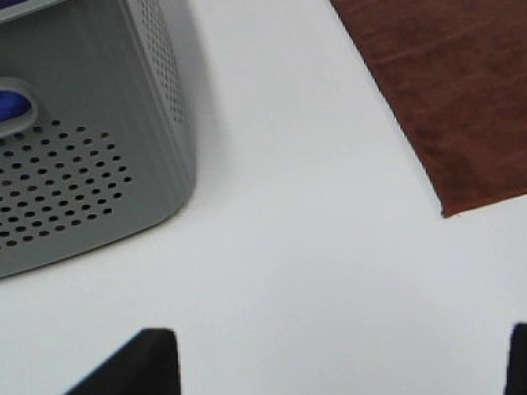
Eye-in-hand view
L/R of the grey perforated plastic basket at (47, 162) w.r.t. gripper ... left
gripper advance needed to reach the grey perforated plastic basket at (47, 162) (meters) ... 0.27
